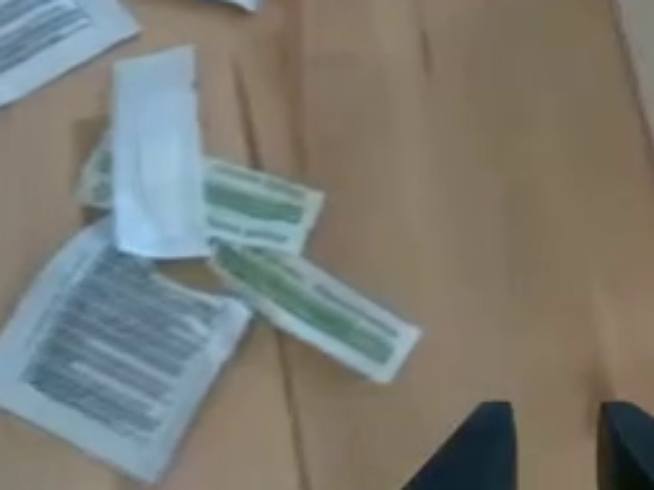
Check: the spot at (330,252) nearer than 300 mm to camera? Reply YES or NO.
YES.
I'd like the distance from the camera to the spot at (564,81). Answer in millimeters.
Around 254 mm.
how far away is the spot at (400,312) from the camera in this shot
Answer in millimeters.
Around 229 mm.
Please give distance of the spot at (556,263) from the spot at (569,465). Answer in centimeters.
Around 5.7 cm.
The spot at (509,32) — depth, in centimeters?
Around 25.9 cm.
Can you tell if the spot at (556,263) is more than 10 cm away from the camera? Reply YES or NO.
YES.
